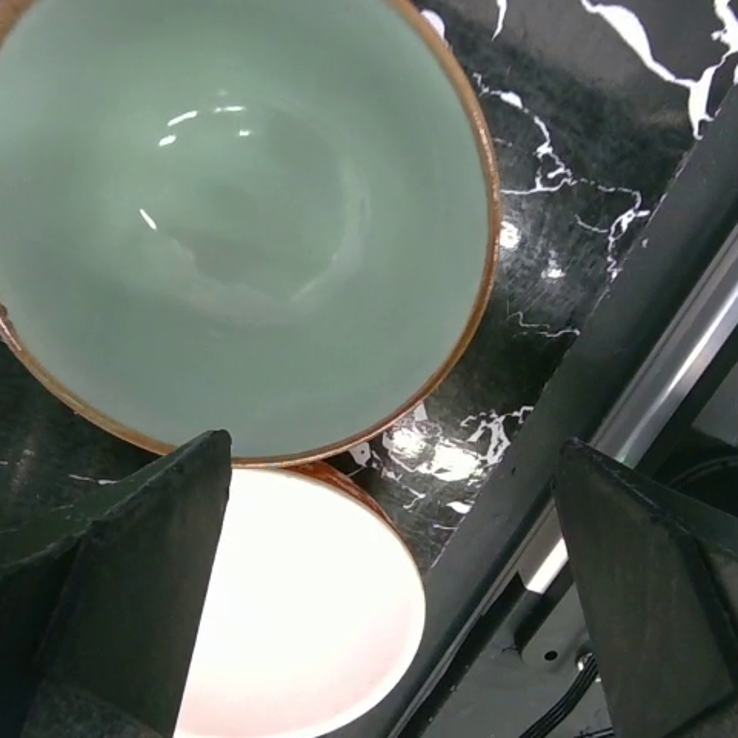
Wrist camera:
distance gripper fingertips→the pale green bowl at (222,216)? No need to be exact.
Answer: approx. 88 mm
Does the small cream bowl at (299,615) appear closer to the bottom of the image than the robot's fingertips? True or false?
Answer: true
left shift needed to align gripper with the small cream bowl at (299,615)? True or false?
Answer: true
